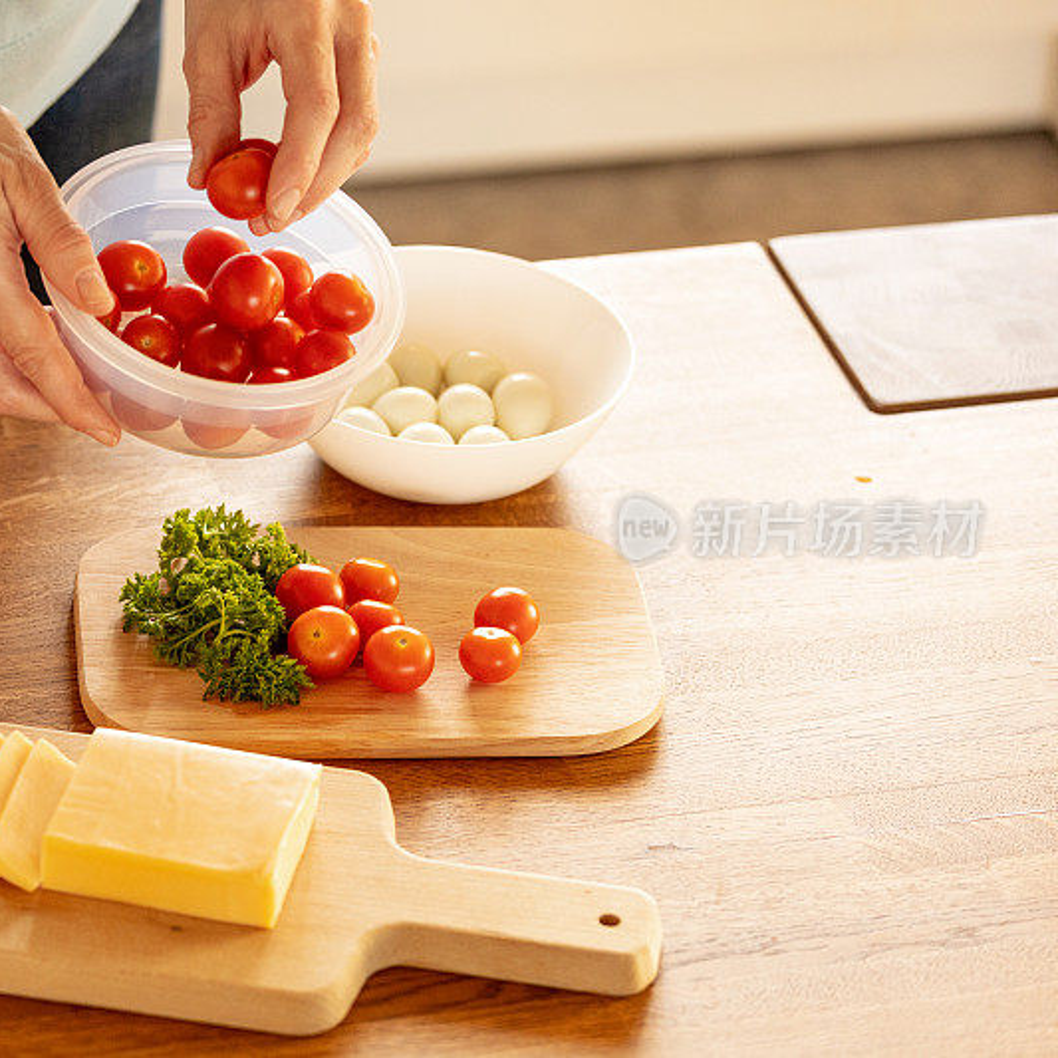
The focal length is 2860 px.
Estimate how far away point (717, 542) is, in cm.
140.7
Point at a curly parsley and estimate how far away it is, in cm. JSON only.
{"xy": [219, 606], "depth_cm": 128.1}
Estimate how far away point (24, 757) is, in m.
1.20
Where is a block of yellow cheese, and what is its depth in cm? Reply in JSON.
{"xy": [181, 826], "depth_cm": 114.5}
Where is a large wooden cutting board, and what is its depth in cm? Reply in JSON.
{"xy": [247, 961], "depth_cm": 112.9}
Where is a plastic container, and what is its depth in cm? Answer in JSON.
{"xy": [181, 396], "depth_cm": 122.7}
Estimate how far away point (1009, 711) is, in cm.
130.5
